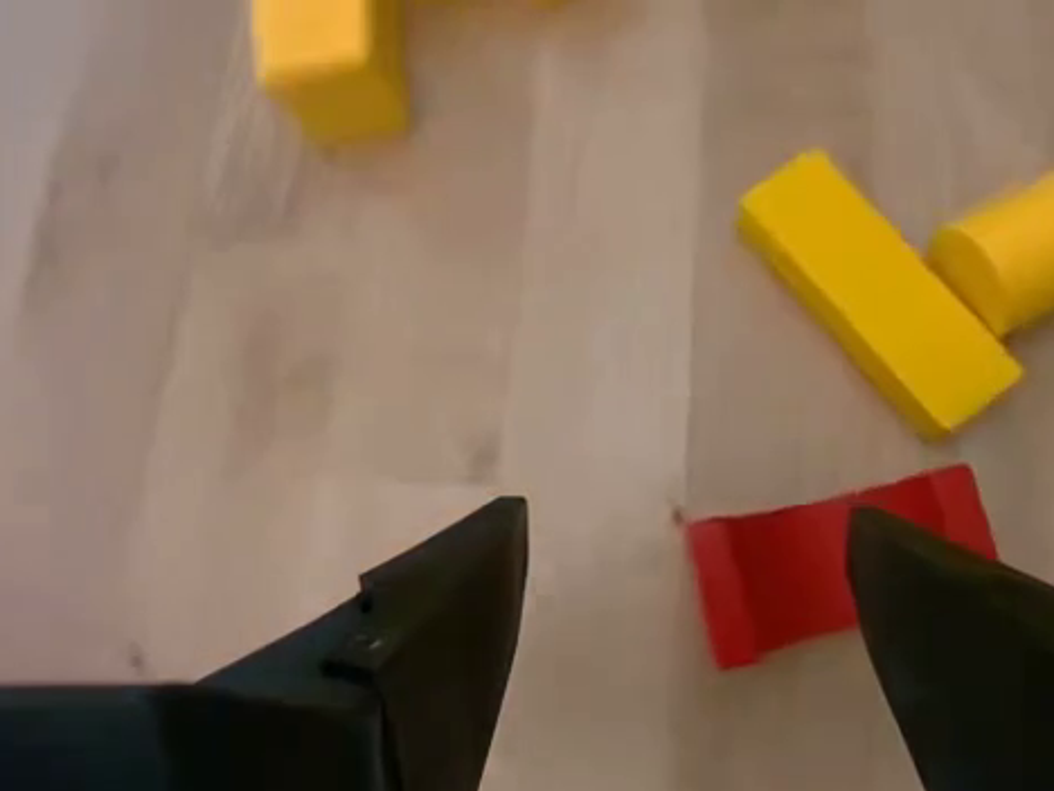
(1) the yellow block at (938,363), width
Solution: 26 mm
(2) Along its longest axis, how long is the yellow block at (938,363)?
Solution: 76 mm
